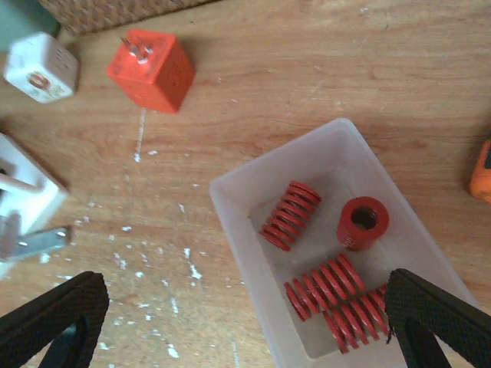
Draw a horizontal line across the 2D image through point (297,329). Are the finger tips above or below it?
above
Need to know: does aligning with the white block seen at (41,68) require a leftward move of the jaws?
yes
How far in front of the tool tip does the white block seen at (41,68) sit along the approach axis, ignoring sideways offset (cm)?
29.3
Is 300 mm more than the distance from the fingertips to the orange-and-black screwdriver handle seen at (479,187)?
yes
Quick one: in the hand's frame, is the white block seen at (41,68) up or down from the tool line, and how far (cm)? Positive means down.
-3.6
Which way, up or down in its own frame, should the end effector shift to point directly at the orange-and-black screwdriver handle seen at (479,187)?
down
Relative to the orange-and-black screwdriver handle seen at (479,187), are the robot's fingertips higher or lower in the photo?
lower
